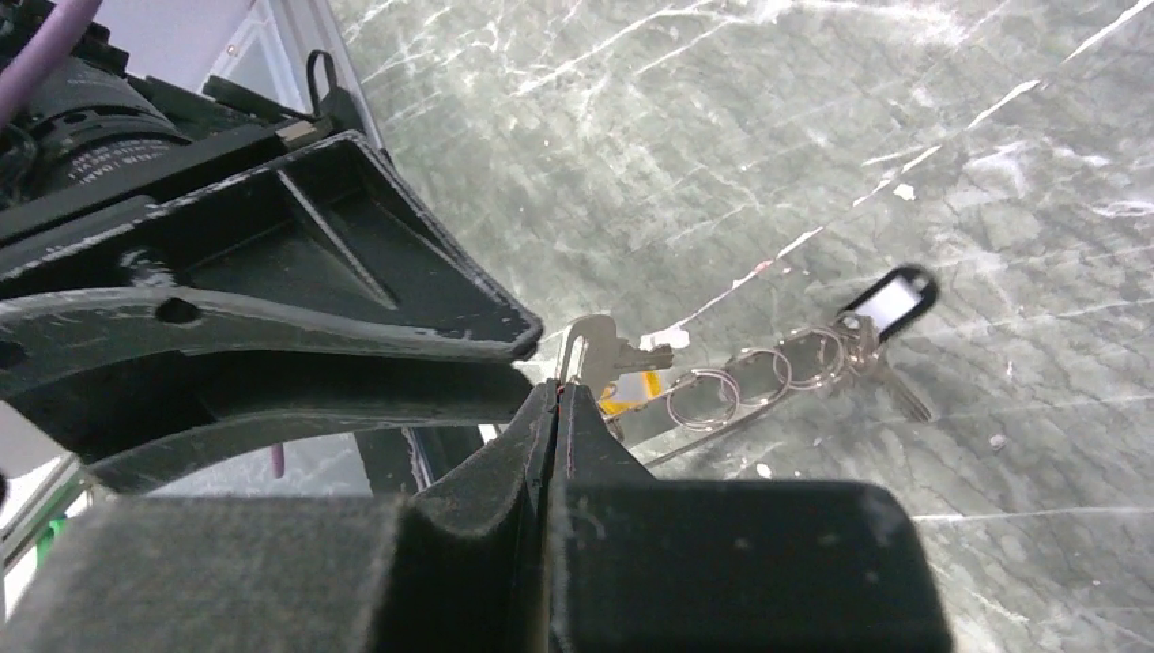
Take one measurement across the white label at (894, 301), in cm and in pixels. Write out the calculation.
Actual size ≈ 2.0 cm
Endpoints: (873, 317), (912, 288)
Size in the image = √((912 - 873)² + (317 - 288)²) = 49 px
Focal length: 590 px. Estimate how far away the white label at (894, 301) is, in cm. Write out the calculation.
Depth = focal length × actual size / size in the image = 590 × 2.0 / 49 = 24.1 cm
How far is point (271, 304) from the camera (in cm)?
13.5
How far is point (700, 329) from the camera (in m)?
0.305
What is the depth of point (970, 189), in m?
0.248
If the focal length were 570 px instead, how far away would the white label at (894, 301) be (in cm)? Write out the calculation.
Depth = focal length × actual size / size in the image = 570 × 2.0 / 49 = 23.3 cm
